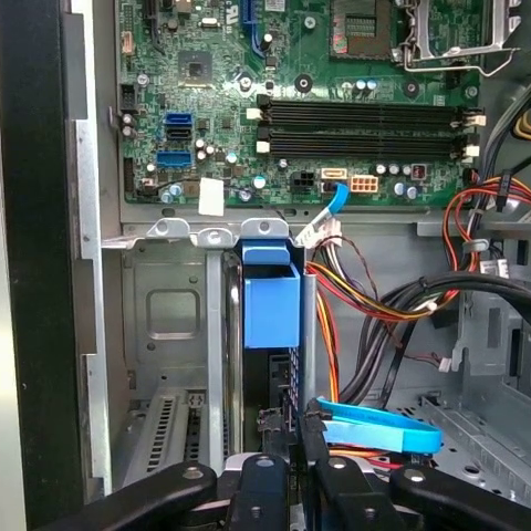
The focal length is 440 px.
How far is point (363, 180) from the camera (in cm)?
29.8
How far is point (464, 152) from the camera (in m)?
0.295
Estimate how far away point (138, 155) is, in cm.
28.9
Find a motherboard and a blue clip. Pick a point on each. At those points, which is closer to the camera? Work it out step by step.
Motherboard: at (283, 100), depth ~ 29.6 cm
Blue clip: at (360, 426), depth ~ 16.7 cm
Compare the depths: 16.7 < 29.6
Closer to the camera: blue clip
